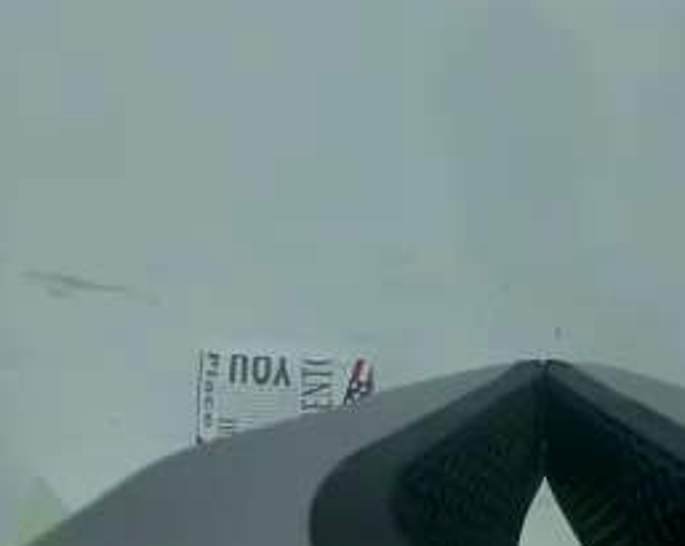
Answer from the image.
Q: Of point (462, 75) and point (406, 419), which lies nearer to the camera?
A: Point (406, 419)
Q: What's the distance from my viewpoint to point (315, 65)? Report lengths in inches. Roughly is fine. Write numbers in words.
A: Seventeen inches
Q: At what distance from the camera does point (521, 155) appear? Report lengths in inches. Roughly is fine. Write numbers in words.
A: Eighteen inches
